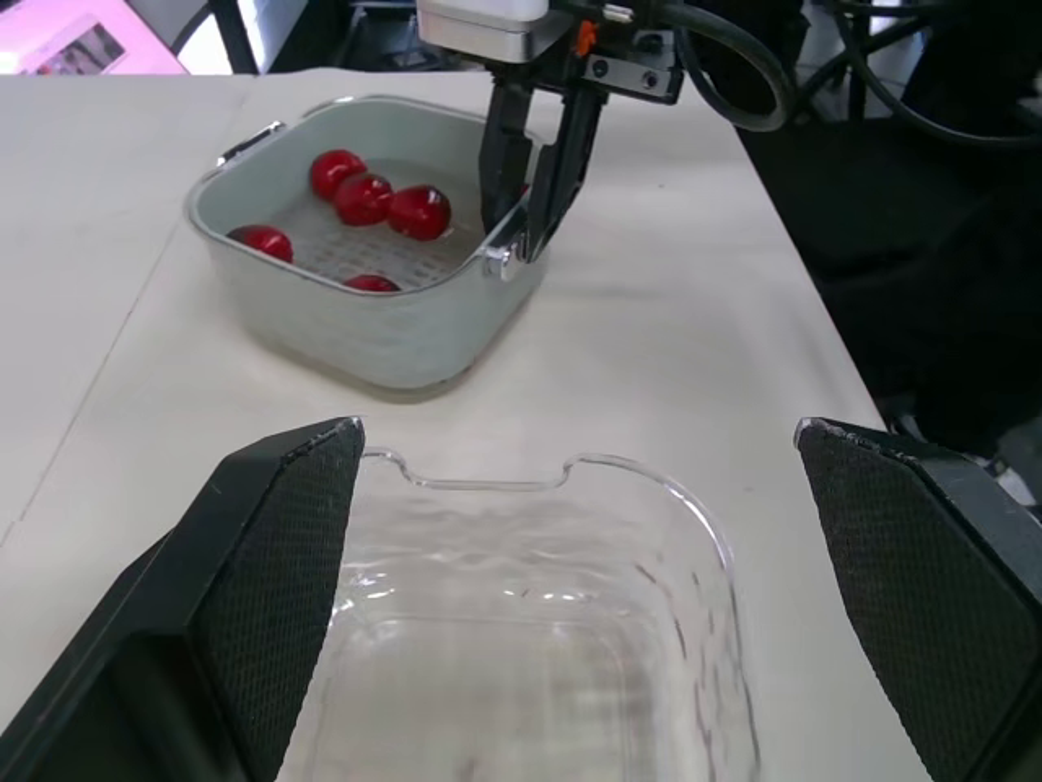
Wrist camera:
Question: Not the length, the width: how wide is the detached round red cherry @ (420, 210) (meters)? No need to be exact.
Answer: The width of the detached round red cherry @ (420, 210) is 0.03 meters.

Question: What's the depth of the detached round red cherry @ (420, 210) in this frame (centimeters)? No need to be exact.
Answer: Looking through the camera, the detached round red cherry @ (420, 210) is about 32 centimeters away.

